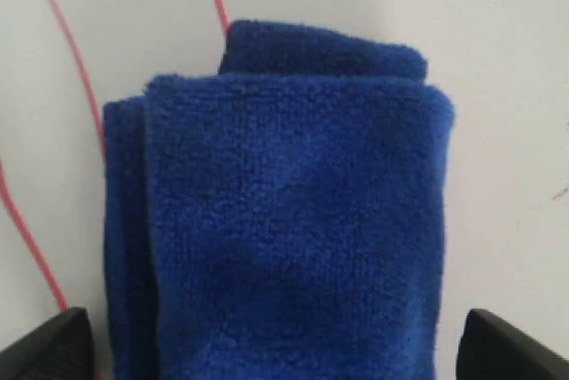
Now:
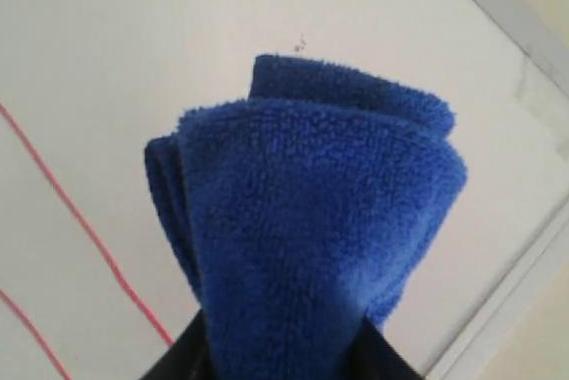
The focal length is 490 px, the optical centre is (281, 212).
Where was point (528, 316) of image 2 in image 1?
out of view
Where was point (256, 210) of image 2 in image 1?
moved
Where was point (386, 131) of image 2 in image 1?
moved
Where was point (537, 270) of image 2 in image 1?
out of view
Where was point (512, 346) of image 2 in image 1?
out of view
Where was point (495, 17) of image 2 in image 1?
out of view
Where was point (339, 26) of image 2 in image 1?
out of view
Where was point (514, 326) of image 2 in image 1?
out of view
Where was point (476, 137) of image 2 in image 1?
out of view
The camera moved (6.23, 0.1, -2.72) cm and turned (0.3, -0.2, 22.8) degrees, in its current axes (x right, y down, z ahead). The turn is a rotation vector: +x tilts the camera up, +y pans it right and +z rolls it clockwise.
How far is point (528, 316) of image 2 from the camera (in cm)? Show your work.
In image 1: out of view, so can't triangulate
Estimated depth ≈ 18.9 cm
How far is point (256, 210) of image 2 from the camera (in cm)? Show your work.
In image 1: it moved, so can't triangulate
Estimated depth ≈ 8.5 cm
